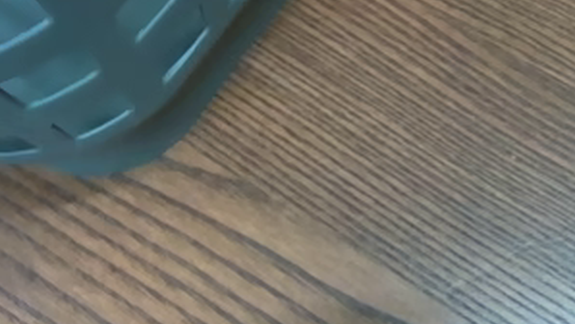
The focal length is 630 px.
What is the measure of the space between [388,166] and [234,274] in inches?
2.40

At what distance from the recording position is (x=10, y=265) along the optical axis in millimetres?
220

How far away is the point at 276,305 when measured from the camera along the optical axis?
0.649 ft

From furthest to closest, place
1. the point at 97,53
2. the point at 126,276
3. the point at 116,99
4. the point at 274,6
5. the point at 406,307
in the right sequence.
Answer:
1. the point at 274,6
2. the point at 126,276
3. the point at 406,307
4. the point at 116,99
5. the point at 97,53

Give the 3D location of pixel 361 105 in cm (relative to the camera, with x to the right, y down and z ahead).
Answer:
(2.6, -2.0, 21.9)

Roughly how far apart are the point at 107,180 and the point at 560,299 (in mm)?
154

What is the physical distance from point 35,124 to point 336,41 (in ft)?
0.359

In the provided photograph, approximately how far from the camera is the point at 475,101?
0.212 metres

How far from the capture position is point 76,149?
0.588ft

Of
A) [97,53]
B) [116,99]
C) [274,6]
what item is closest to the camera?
[97,53]

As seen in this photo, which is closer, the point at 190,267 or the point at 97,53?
the point at 97,53

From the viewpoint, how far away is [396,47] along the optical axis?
22.6cm

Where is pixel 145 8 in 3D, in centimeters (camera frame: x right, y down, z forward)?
(-3.2, -3.6, 16.0)

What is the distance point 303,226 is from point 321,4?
0.086 meters

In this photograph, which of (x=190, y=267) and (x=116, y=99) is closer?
(x=116, y=99)

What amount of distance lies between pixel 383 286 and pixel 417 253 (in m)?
0.015

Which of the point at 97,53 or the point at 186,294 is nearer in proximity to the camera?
the point at 97,53

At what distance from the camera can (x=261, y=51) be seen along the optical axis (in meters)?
0.235

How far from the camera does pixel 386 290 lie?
0.193m

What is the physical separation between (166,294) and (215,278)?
0.016m

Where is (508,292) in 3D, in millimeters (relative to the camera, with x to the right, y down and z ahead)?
(68, 41, 185)

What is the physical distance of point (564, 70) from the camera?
0.691ft

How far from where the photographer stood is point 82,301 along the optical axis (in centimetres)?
21.1
